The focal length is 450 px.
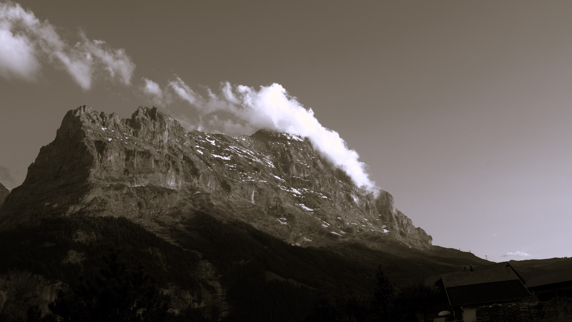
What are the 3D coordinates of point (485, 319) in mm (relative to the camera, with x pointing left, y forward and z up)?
(-20376, 45500, -16176)

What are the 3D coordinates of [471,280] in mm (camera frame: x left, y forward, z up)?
(-25112, 60406, -16142)

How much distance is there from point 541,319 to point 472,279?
67.5ft

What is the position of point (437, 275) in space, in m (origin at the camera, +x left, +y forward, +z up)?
(-24.34, 71.56, -18.31)

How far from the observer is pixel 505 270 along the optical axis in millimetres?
62000

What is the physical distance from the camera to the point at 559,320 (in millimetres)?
35625

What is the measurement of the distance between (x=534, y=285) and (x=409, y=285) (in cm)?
1651

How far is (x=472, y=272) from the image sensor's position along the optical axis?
61.8m

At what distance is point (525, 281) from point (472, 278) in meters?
14.7

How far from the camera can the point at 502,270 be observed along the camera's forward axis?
61.8 m

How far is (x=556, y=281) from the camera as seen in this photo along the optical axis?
5828cm

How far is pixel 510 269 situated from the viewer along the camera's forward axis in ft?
208

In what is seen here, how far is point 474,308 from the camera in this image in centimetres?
5647

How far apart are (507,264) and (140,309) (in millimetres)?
52556

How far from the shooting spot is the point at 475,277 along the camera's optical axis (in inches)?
2400

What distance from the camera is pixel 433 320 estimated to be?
6144cm
